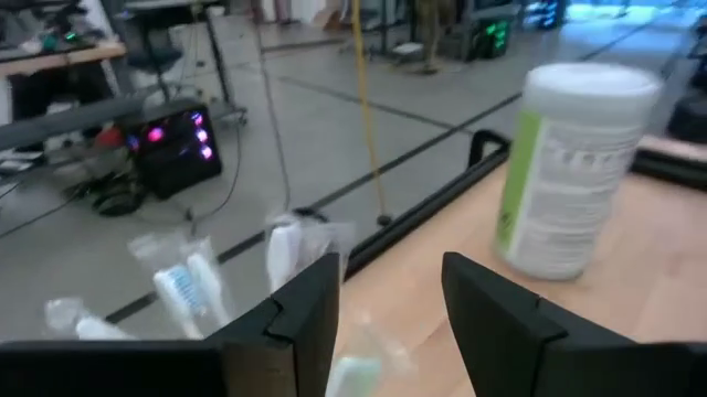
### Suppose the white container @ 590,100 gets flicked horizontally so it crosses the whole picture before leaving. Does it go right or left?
Left.

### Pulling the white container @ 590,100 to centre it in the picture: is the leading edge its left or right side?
Left.

